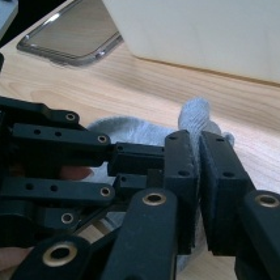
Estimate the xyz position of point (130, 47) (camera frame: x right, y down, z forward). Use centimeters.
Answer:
(-0.9, -9.4, 29.4)

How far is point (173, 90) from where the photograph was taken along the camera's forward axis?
0.806 ft

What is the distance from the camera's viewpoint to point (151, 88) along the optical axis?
26.0 cm

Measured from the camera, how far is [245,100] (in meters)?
0.206

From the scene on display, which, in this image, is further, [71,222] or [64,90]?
[64,90]

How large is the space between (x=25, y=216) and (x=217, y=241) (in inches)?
3.03

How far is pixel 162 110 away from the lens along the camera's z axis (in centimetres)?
23.4

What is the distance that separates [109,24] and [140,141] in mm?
245

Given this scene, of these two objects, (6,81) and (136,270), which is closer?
(136,270)

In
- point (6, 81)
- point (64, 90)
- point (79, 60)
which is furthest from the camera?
point (6, 81)

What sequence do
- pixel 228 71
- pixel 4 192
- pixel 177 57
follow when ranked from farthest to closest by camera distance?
pixel 177 57 > pixel 228 71 > pixel 4 192

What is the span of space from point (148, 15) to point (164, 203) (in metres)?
0.205

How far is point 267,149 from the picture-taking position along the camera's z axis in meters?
0.171

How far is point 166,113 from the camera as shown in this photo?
0.230m

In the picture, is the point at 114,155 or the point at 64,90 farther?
the point at 64,90

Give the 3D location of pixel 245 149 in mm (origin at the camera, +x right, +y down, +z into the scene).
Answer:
(68, 6, 178)

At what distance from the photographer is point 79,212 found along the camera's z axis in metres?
0.132

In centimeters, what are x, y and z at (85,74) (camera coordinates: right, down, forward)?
(-5.9, -7.3, 32.4)

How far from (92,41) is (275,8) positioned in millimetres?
261

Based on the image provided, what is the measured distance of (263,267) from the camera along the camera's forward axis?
0.059m

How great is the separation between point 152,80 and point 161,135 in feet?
0.276

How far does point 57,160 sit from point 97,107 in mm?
120

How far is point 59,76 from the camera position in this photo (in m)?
0.343
